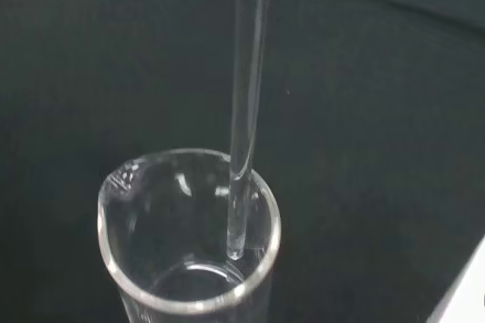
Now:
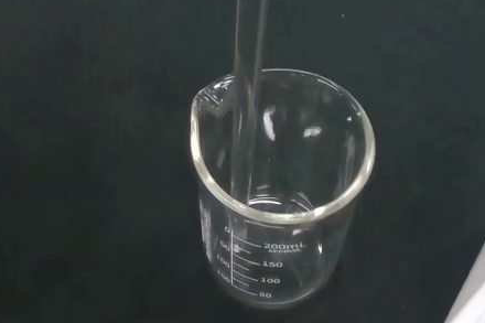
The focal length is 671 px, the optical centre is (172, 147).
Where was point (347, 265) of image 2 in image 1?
out of view
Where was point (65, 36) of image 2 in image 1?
[13, 96]
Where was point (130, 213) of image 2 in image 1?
[67, 282]
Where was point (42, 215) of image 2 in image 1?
out of view
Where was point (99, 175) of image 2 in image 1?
[38, 242]
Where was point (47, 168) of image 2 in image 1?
out of view
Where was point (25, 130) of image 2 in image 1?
out of view
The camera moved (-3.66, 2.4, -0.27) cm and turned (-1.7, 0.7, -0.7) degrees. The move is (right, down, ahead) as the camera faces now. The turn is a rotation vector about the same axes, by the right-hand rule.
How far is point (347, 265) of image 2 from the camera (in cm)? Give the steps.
Match in image 1: out of view, so can't triangulate
Depth by eye ~ 32.5 cm
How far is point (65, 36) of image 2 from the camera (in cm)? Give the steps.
Match in image 1: (13, 96)
Lens distortion: small
Corrected for the turn = (13, 96) rotated by (1.7, -0.7, 0.7) degrees = (5, 74)
Disparity in x = 5 - 65 = -60 px
Pixels from centre = 5 - 172 = -167 px
Depth = (focal length * move right - pixels from centre * move ahead) / disparity = (671 * (-3.66) - (-167) * (-0.27)) / (-60) = (-2455.86 - 45.09) / (-60) = -2500.95 / (-60) = 41.7 cm
